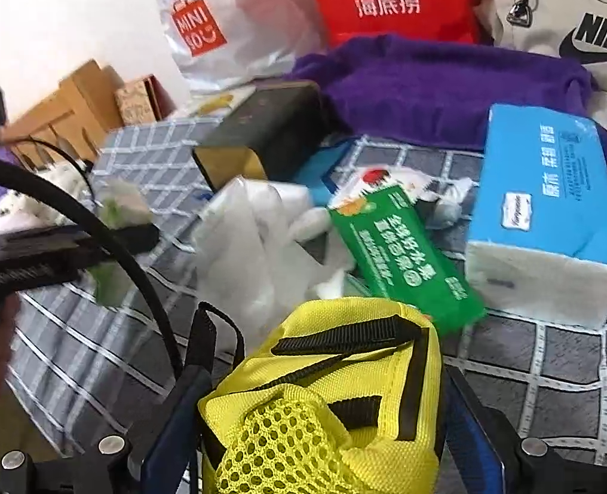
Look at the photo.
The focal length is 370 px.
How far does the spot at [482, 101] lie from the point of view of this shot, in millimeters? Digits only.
352
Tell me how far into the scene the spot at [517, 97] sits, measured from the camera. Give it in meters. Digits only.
0.340
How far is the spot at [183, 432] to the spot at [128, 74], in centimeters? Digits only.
107.0
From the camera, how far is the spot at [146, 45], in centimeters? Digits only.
78.6
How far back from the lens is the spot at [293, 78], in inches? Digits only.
17.2
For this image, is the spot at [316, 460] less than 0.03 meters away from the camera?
No.
